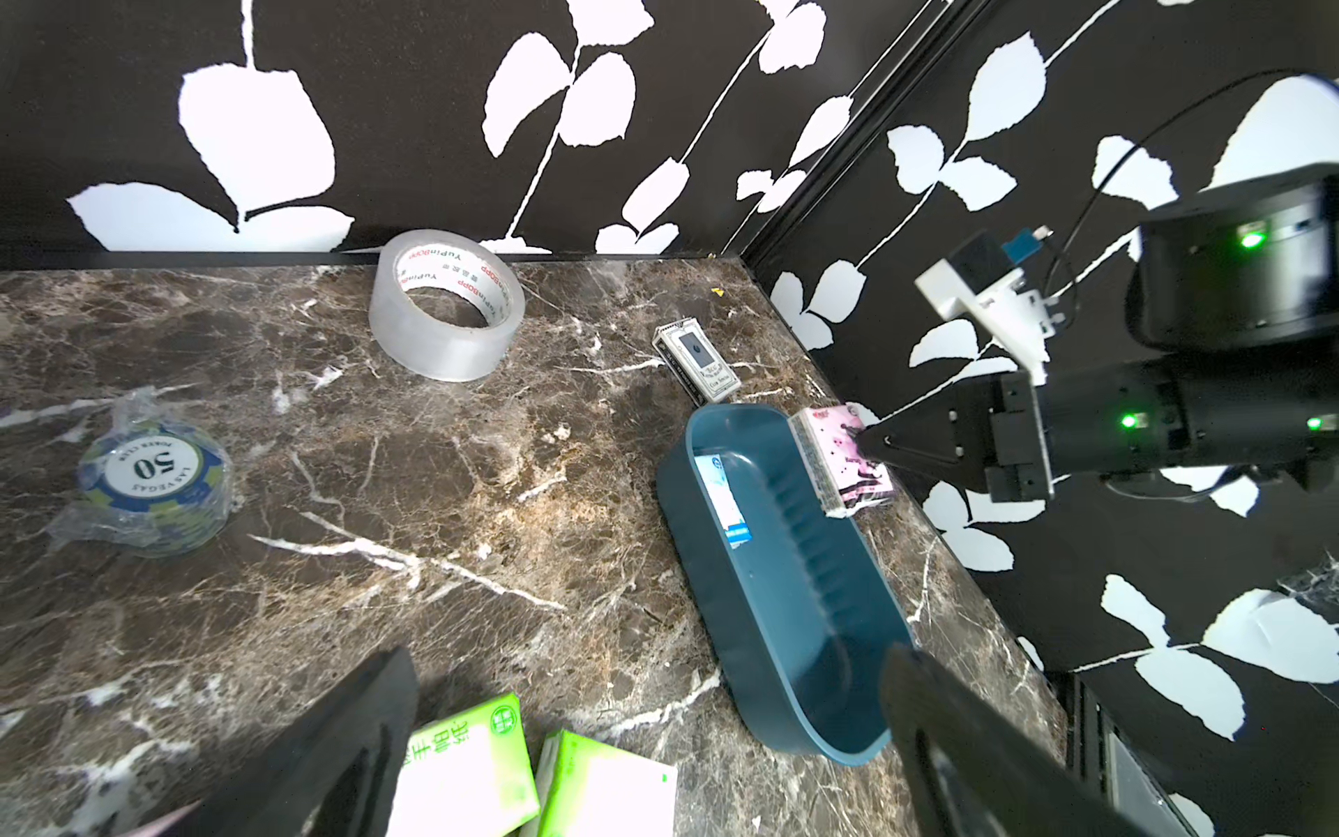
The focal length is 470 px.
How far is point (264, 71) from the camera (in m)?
0.261
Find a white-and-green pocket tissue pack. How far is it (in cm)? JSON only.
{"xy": [607, 792], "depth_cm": 24.0}
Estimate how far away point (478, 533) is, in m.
0.298
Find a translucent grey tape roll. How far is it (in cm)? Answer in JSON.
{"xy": [439, 350], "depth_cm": 32.0}
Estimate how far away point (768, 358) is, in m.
0.637
